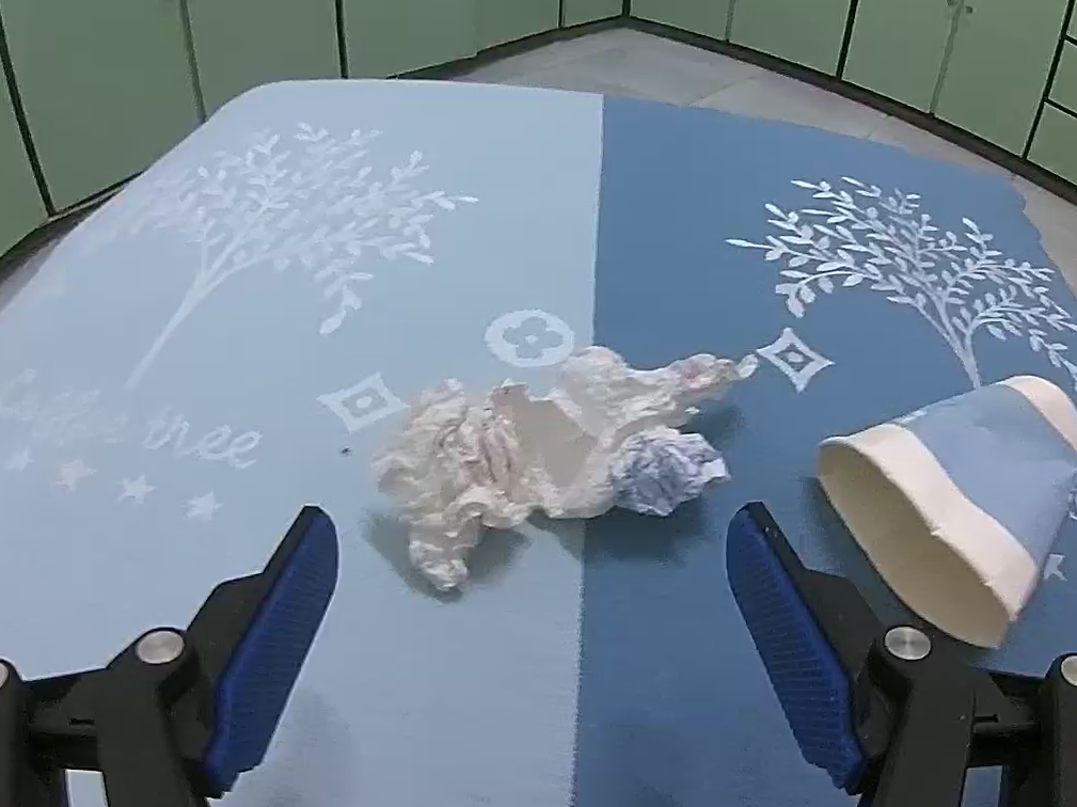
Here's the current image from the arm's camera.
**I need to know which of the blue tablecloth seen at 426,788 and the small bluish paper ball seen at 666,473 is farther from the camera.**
The small bluish paper ball is farther.

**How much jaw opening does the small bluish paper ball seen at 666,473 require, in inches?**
About 1.2 in, judging by the image.

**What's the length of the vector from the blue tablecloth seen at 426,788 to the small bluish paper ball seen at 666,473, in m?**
About 0.104 m apart.

